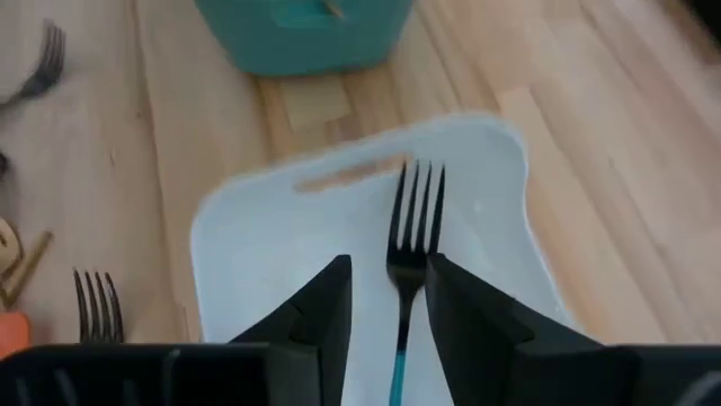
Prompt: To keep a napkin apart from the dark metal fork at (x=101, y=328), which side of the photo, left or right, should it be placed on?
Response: right

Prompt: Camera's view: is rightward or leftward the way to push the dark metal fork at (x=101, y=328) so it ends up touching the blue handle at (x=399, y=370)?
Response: rightward

